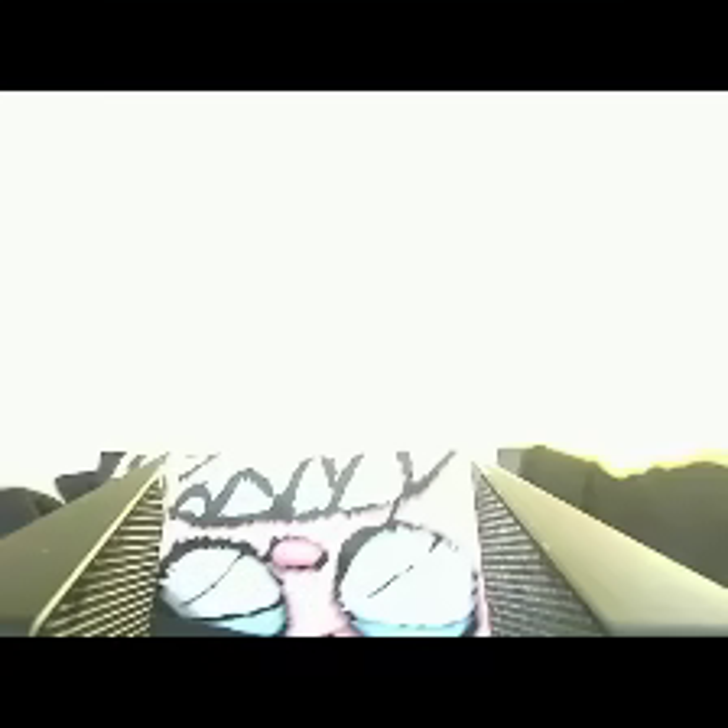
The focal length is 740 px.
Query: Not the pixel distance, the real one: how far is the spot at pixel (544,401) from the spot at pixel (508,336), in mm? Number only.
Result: 31
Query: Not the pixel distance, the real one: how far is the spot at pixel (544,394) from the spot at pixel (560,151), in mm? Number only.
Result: 99
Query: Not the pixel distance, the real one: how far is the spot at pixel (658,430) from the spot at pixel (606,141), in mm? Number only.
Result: 114
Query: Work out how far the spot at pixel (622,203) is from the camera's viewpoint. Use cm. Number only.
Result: 28.9
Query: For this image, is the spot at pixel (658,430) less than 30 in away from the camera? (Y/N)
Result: Y
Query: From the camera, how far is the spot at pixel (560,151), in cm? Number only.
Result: 30.1
